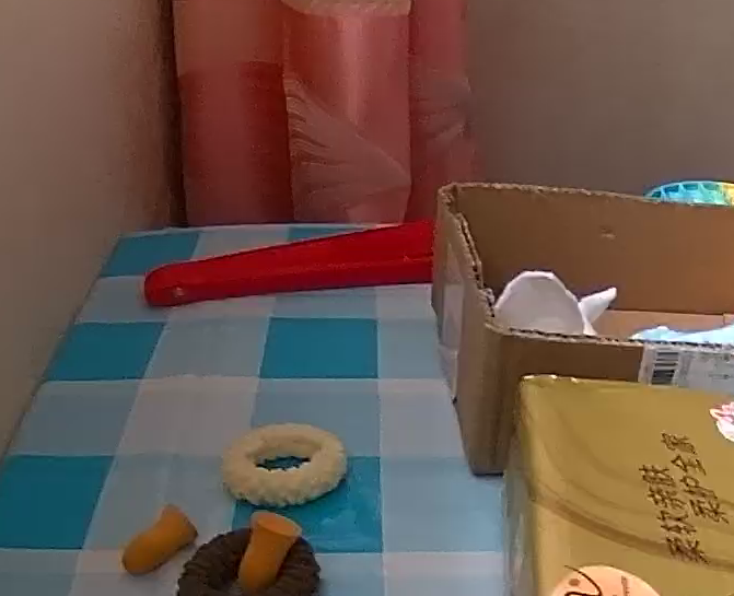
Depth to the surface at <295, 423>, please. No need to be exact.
35 cm
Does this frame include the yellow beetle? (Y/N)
N
